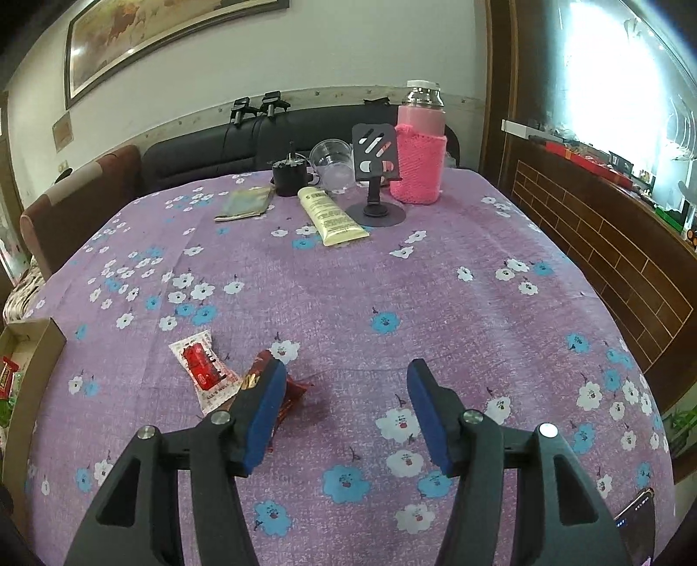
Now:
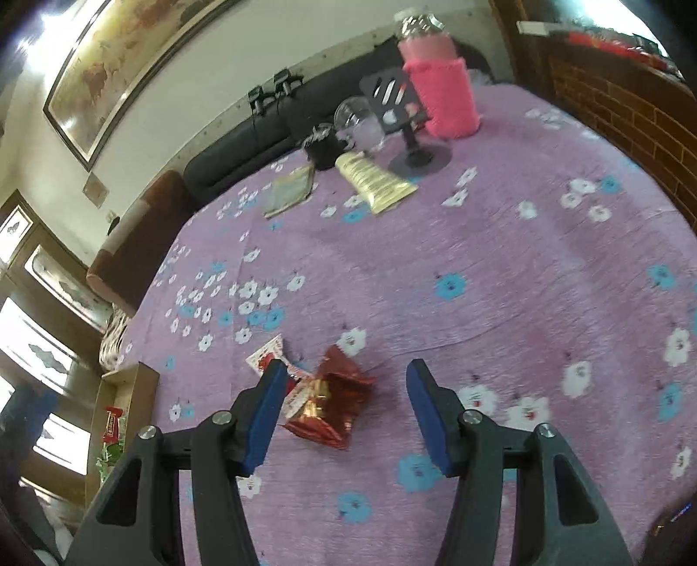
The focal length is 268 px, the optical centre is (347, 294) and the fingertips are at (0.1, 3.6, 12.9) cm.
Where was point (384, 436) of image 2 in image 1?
[309, 446]
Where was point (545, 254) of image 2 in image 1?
[475, 311]
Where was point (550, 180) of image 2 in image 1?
[490, 255]
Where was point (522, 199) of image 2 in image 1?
[461, 265]
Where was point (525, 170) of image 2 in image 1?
[470, 243]
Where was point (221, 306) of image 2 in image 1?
[151, 289]
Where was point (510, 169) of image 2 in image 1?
[457, 239]
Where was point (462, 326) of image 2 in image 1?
[393, 357]
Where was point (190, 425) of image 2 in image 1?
[90, 402]
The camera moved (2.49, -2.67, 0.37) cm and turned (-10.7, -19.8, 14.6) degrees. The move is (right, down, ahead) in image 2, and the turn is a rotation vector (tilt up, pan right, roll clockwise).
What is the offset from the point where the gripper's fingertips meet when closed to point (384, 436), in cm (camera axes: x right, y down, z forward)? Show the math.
Match in image 1: (309, 446)
Lens distortion: large, but it mostly cancels out here
Corrected for the turn = (309, 446) rotated by (10.7, 19.8, -14.6) degrees = (433, 382)
Parallax in y = 382 - 436 = -54 px
Pixels from centre = 382 - 294 = 88 px
Depth = (focal length * move down - pixels from centre * move ahead) / parallax = (268 * (-2.67) - 88 * 0.37) / (-54) = (-715.56 - 32.56) / (-54) = -748.12 / (-54) = 13.9 cm
Right of the camera: about 2.2 cm
Down from the camera: about 8.2 cm
From the fingertips = (right, down, depth) - fingertips = (2.2, 8.2, 13.9) - (0.1, 3.6, 12.9) = (2.1, 4.6, 1.0) cm
Is that point where the fingertips would close? no
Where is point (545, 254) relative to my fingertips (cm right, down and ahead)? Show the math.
Match in image 1: (475, 311)
Lens distortion: too large to triangulate
Depth by eye: about 14.9 cm
Right of the camera: about 13.9 cm
Down from the camera: about -2.8 cm
From the fingertips = (right, down, depth) - fingertips = (13.9, -2.8, 14.9) - (0.1, 3.6, 12.9) = (13.8, -6.4, 2.0) cm
Is that point where the fingertips would close? no
